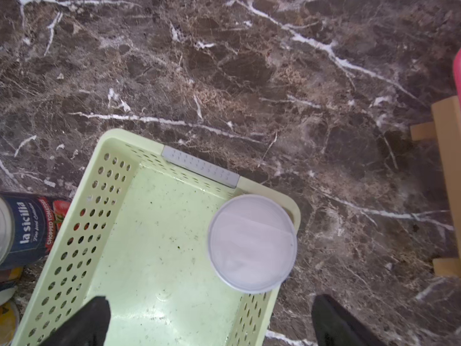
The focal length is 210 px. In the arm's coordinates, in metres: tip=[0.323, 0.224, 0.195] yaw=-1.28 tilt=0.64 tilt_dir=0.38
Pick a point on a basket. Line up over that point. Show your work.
Basket: at (130, 254)
Spot straight below the gripper: (214, 279)
Error right in the image ≈ -0.116 m
Error up in the image ≈ 0.001 m
Image right, in the arm's axes = (cos(yaw), sin(yaw)) = (cos(-1.28), sin(-1.28)) = (0.287, -0.958)
Image up, in the arm's axes = (-sin(yaw), cos(yaw)) = (0.958, 0.287)
Move = error right · image right + error up · image up = -0.116 · (0.287, -0.958) + 0.001 · (0.958, 0.287) = (-0.032, 0.111) m
New position = tip + move = (0.323, 0.224) + (-0.032, 0.111) = (0.291, 0.335) m
Length of the move = √((-0.032)² + 0.111²) = 0.116 m
Already lined up (within 0.02 m)? 0.116 ≥ 0.02, so no
